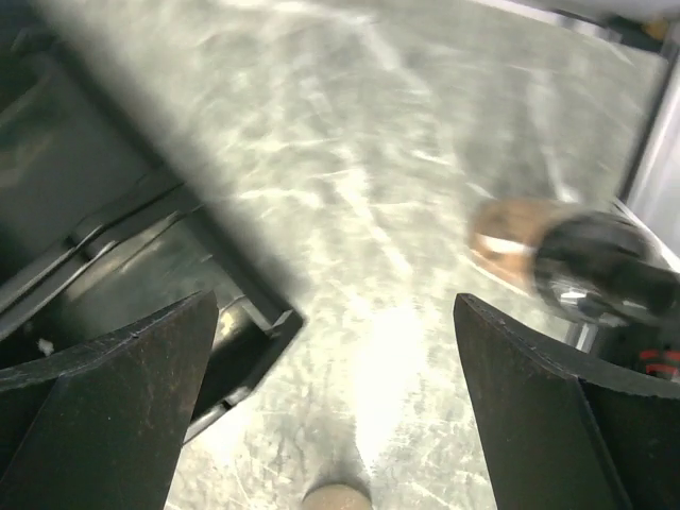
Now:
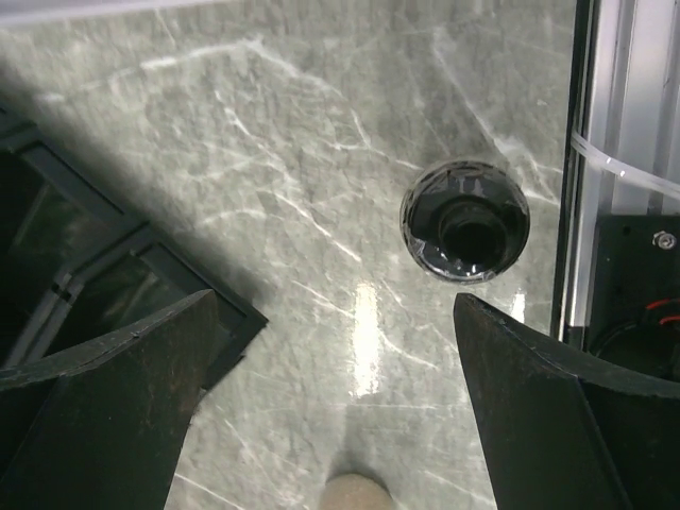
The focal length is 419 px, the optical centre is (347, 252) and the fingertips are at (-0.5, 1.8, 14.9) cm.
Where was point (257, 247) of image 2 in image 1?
[301, 236]
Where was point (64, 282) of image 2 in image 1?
[87, 235]
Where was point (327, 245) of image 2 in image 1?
[377, 251]
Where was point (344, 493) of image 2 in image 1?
[324, 503]
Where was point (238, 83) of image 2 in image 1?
[326, 57]
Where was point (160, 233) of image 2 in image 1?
[191, 197]
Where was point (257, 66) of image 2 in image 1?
[355, 45]
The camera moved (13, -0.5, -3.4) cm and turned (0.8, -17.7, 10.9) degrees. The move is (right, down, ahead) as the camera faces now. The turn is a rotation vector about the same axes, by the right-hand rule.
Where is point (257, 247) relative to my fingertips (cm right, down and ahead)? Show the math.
Match in image 1: (301, 236)
Lens distortion: small
With the camera's turn undone = (301, 236) rotated by (-0.8, 17.7, -10.9) degrees = (429, 238)
Shift in x = 429 - 257 = 172 px
Pixels from centre = 429 - 347 = 82 px
Depth = (focal length * move right - pixels from centre * move ahead) / shift = (419 * 13 - 82 * (-3.4)) / 172 = (5447 - (-278.8)) / 172 = 5725.8 / 172 = 33.3 cm
Right of the camera = (x - centre x) * depth / focal length = (257 - 347) * 33.3 / 419 = -7.2 cm
Down from the camera = (y - centre y) * depth / focal length = (247 - 252) * 33.3 / 419 = -0.4 cm
Offset = (right, down, depth) - fingertips = (-7.2, -0.4, 33.3) - (-0.5, 1.8, 14.9) = (-6.7, -2.2, 18.4) cm
Is that point where the fingertips would close? no
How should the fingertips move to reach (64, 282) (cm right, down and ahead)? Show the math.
Match in image 1: (87, 235)
Lens distortion: small
With the camera's turn undone = (87, 235) rotated by (-0.8, 17.7, -10.9) degrees = (243, 275)
Shift in x = 243 - 64 = 179 px
Pixels from centre = 243 - 347 = -104 px
Depth = (focal length * move right - pixels from centre * move ahead) / shift = (419 * 13 - (-104) * (-3.4)) / 179 = (5447 - 353.6) / 179 = 5093.4 / 179 = 28.5 cm
Right of the camera ~ -19.5 cm
Down from the camera ~ 2.0 cm
Offset = (right, down, depth) - fingertips = (-19.5, 2.0, 28.5) - (-0.5, 1.8, 14.9) = (-19.0, 0.2, 13.6) cm
Is that point where the fingertips would close? no
